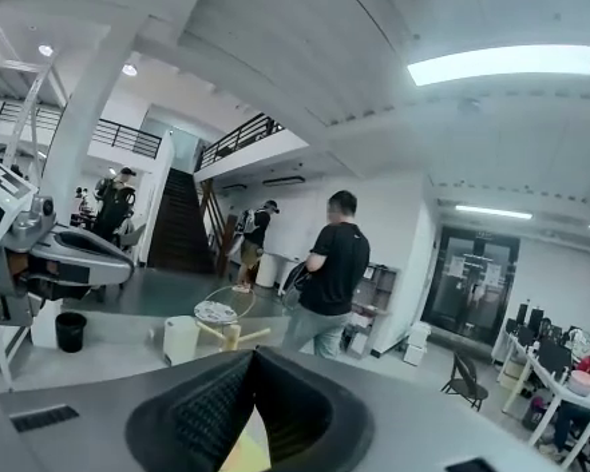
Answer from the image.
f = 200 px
Depth-wise, the surface at x=131, y=233 or the surface at x=171, y=348: which comes first? Answer in a sentence.
That would be the surface at x=171, y=348.

what depth is the surface at x=392, y=193 at
Use metres. No need to be exact. Tell me briefly.
3.2 metres or so.

What's the distance from my viewpoint to the surface at x=212, y=121? Use metres. No need to be exact. Answer in a sentence.
I'd say 6.7 metres.

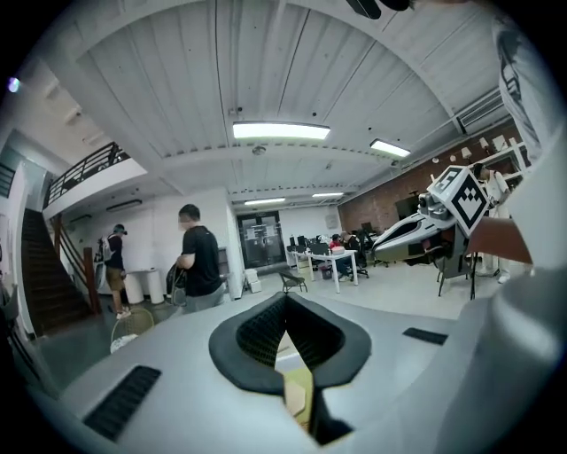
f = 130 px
Depth-wise, the surface at x=306, y=129 or the surface at x=288, y=215: which comes first? Answer in a sentence.
That would be the surface at x=306, y=129.

what depth is the surface at x=272, y=278 at
Use metres. No need to be exact. Tell me briefly.
4.4 metres or so.

What's the distance from my viewpoint to the surface at x=310, y=194? Use metres. No need to be exact. Answer in a sentence.
I'd say 4.6 metres.

